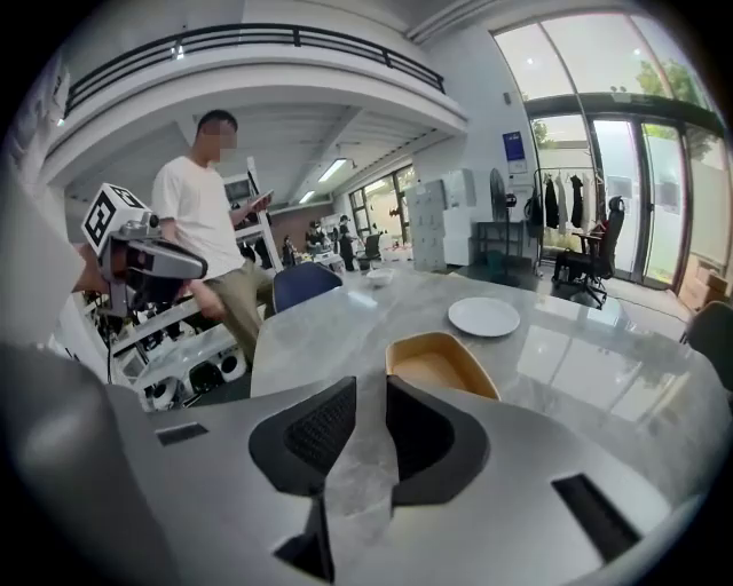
Q1. Let me know whether the spot at pixel (x=504, y=247) is farther from the camera than 5.2 meters.
A1. No

Q2. Seen from the camera, which is farther off, the spot at pixel (x=402, y=136) or the spot at pixel (x=506, y=277)?
A2. Farther: the spot at pixel (x=402, y=136)

Q3. What's the depth to the spot at pixel (x=361, y=192)?
A3. It's about 4.90 meters away.

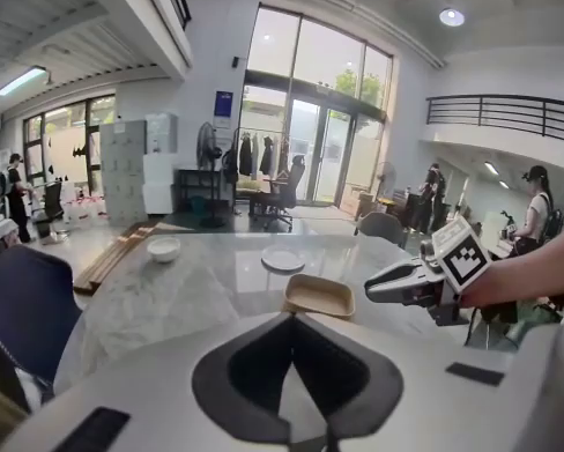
Q4. Let me know whether the spot at pixel (x=296, y=134) is farther from the camera than 2 meters.
A4. Yes

Q5. Seen from the camera, which is farther off, the spot at pixel (x=259, y=175) or the spot at pixel (x=203, y=142)?
A5. Farther: the spot at pixel (x=259, y=175)

Q6. What's the depth to the spot at pixel (x=191, y=194)?
A6. It's about 3.00 meters away.

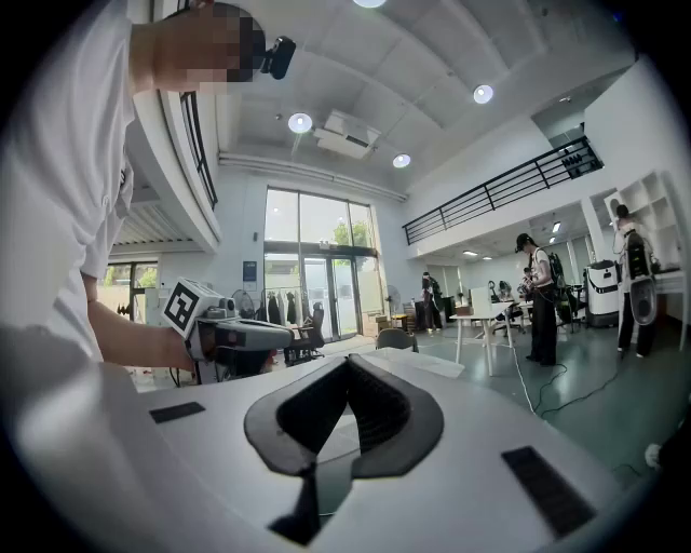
Q7. Let me know whether the spot at pixel (x=474, y=234) is farther from the camera than 8 meters.
A7. No

Q8. Seen from the camera, which is farther off, the spot at pixel (x=439, y=272) or the spot at pixel (x=419, y=319)?
A8. Farther: the spot at pixel (x=439, y=272)

Q9. What's the depth to the spot at pixel (x=427, y=260)?
A9. It's about 5.66 meters away.

